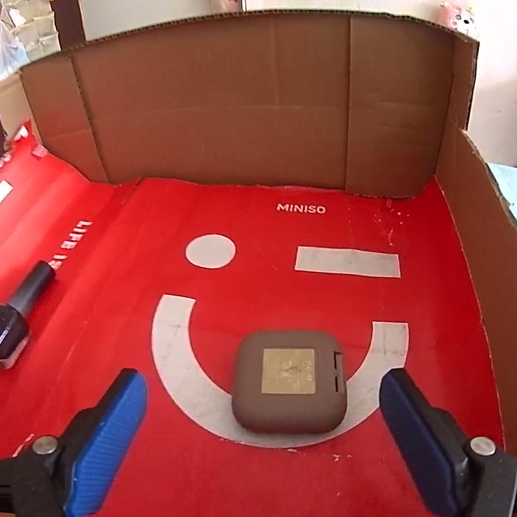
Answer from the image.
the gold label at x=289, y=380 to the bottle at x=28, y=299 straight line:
6.6 inches.
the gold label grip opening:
0.9 inches.
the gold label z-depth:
5.7 inches.
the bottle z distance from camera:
7.5 inches.
